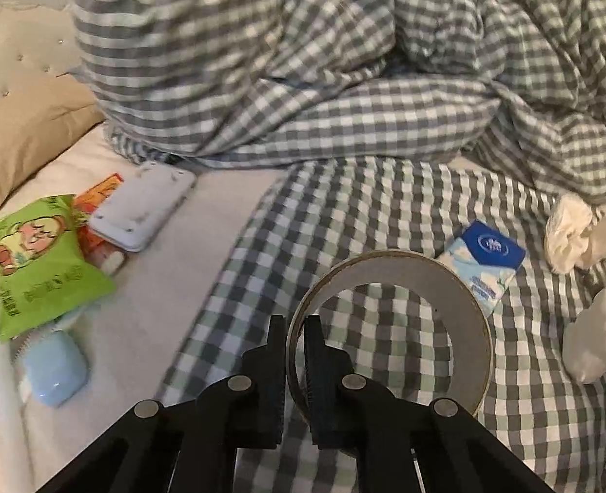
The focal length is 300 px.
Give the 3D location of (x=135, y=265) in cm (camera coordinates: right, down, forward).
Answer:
(-13.4, 1.5, 21.4)

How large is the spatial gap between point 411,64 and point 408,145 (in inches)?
4.51

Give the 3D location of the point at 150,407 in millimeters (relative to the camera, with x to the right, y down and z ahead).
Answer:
(-38, 40, 61)

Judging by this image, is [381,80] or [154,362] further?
[381,80]

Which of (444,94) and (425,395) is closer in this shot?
(425,395)

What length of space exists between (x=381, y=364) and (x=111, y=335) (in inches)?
6.87

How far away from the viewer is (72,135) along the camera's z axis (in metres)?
0.393

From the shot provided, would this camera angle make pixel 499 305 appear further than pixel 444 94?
No

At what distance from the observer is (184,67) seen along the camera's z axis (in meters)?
0.171

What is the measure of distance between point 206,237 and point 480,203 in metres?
0.243

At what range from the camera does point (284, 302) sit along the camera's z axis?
17.9cm

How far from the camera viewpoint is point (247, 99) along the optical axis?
0.232 metres

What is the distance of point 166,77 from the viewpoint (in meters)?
0.173

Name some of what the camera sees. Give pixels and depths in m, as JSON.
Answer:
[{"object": "light green snack bag", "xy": [45, 266], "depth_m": 0.156}, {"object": "pale blue case", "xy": [57, 368], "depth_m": 0.134}, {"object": "bunched checked duvet", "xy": [352, 36], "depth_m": 0.223}]

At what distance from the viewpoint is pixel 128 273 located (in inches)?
8.20

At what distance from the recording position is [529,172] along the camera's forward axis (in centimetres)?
25.5

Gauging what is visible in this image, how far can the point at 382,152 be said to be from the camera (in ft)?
0.864

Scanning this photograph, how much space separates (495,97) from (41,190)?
580 mm
